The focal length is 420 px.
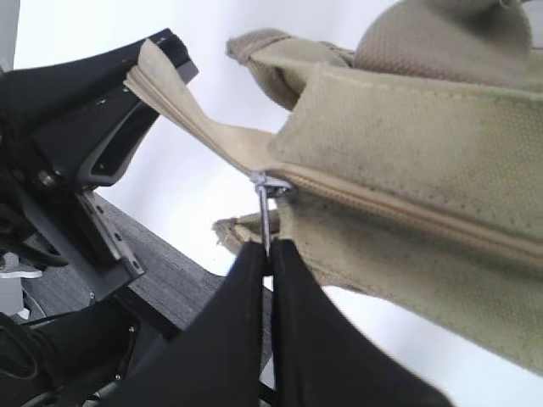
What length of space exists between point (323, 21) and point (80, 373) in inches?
14.17

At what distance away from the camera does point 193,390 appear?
0.058m

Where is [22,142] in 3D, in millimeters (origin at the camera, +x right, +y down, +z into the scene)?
(-97, -18, 161)

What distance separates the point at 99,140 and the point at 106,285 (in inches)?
2.39

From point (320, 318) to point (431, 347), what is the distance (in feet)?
1.022

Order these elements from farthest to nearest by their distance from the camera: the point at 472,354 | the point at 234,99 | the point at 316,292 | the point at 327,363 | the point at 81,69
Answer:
the point at 234,99
the point at 472,354
the point at 81,69
the point at 316,292
the point at 327,363

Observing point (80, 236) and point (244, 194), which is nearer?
point (80, 236)

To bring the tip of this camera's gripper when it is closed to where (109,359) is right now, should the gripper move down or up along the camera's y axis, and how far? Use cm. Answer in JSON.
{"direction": "down", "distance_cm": 13.1}

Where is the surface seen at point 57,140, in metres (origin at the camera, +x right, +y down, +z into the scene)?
(-0.084, -0.019, 0.164)

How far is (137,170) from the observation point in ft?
1.695

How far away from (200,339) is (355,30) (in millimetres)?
313

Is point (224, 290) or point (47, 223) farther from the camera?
point (47, 223)

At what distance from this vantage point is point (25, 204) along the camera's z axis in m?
0.168

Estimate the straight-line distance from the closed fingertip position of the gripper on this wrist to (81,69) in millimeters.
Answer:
108

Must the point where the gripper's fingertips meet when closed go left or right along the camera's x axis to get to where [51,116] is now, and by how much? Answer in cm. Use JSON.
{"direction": "left", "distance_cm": 8.4}

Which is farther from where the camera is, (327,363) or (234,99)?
(234,99)

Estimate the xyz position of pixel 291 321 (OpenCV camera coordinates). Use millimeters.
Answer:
(3, 25, 79)

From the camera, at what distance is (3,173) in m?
0.164

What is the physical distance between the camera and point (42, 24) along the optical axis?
0.567 metres

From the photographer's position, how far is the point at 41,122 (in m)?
0.161

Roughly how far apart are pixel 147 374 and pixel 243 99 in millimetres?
364

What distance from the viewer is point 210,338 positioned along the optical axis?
0.240 ft

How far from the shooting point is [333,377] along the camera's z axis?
0.200 ft

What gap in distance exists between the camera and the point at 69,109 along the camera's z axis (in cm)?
16.2

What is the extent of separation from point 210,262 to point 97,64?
0.341 m

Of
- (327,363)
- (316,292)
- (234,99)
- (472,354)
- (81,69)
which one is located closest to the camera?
(327,363)

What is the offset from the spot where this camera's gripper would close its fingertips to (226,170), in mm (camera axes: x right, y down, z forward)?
(-48, -45, 317)
